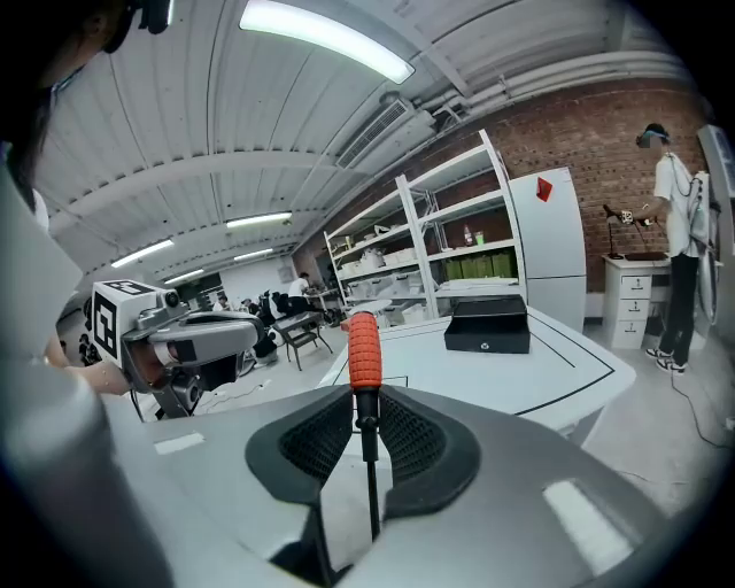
Along the viewing direction, how far away is the screwdriver at [363, 350]? 0.11 m
Between pixel [416, 156] and the screwdriver at [363, 350], what's the distance? 3.07 m
How much more distant than pixel [424, 309] is pixel [265, 264]? 3.28 m
how much further back is pixel [389, 162] compared to pixel [245, 395] 0.46 m
Which lies at the greater depth: pixel [416, 156] or pixel [339, 193]? pixel [339, 193]
depth of pixel [432, 164] 2.03 m
How much is the distance from pixel [424, 309] to pixel [339, 193]? 3.25 m
What's the straight distance from pixel [245, 395] over to pixel [432, 164]? 4.10 m
